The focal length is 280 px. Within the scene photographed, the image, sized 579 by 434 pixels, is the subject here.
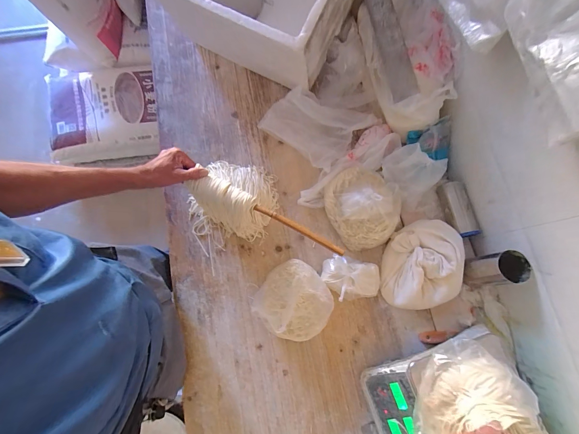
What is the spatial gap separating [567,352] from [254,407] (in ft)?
2.257

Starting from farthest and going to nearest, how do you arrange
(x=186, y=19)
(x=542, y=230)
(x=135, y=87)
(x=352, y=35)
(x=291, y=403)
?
(x=135, y=87)
(x=352, y=35)
(x=186, y=19)
(x=291, y=403)
(x=542, y=230)

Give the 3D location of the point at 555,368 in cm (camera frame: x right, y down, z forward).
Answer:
(58.3, 33.3, 60.6)

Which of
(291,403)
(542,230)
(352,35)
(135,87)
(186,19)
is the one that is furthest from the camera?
(135,87)

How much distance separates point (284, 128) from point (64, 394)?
2.369ft

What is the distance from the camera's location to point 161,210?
1543 mm

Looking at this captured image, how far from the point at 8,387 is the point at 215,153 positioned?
0.690m

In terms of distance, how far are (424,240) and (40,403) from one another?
709 mm

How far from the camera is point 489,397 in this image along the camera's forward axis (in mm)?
504

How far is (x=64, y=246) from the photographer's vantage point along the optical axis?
0.366 meters

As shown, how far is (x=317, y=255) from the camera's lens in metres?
0.742

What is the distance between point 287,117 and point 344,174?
0.238m

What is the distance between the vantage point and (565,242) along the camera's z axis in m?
0.535

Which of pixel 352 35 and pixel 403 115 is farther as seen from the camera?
pixel 352 35

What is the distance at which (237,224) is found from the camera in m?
0.670

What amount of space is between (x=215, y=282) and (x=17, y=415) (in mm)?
527

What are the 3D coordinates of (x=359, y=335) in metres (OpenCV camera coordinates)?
(0.175, 0.298, 0.695)

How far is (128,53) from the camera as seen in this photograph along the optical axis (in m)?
1.398

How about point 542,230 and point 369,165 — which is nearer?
point 542,230

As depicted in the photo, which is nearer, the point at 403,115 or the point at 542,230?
the point at 542,230

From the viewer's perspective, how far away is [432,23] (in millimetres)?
712

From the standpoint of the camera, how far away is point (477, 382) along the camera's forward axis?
525 millimetres

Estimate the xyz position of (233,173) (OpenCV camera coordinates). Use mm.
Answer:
(-150, -115, 736)
